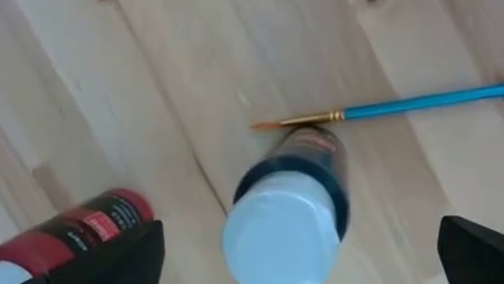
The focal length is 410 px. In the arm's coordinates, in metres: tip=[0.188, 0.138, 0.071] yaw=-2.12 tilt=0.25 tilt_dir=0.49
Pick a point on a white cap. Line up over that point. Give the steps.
White cap: at (281, 237)
Going straight down, the gripper lands at: (312, 239)
Error right in the image ≈ -0.004 m
Error up in the image ≈ 0.007 m
Image right, in the arm's axes = (cos(yaw), sin(yaw)) = (cos(-2.12), sin(-2.12)) = (-0.522, -0.853)
Image up, in the arm's axes = (-sin(yaw), cos(yaw)) = (0.853, -0.522)
Move = error right × image right + error up × image up = -0.004 × (-0.522, -0.853) + 0.007 × (0.853, -0.522) = (0.008, 0.000) m
Goal = tip + move = (0.188, 0.138) + (0.008, 0.000) = (0.196, 0.138) m
Length of the move = √(0.008² + 0.000²) = 0.008 m
Lined up before the move (within 0.02 m)? 0.008 < 0.02, so yes
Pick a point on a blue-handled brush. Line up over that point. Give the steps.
Blue-handled brush: at (440, 99)
Going straight down, the gripper lands at: (312, 239)
Error right in the image ≈ 0.043 m
Error up in the image ≈ 0.032 m
Image right, in the arm's axes = (cos(yaw), sin(yaw)) = (cos(-2.12), sin(-2.12)) = (-0.522, -0.853)
Image up, in the arm's axes = (-sin(yaw), cos(yaw)) = (0.853, -0.522)
Move = error right × image right + error up × image up = 0.043 × (-0.522, -0.853) + 0.032 × (0.853, -0.522) = (0.005, -0.053) m
Goal = tip + move = (0.188, 0.138) + (0.005, -0.053) = (0.193, 0.085) m
Length of the move = √(0.005² + (-0.053)²) = 0.053 m
Lined up before the move (within 0.02 m)? 0.053 ≥ 0.02, so no
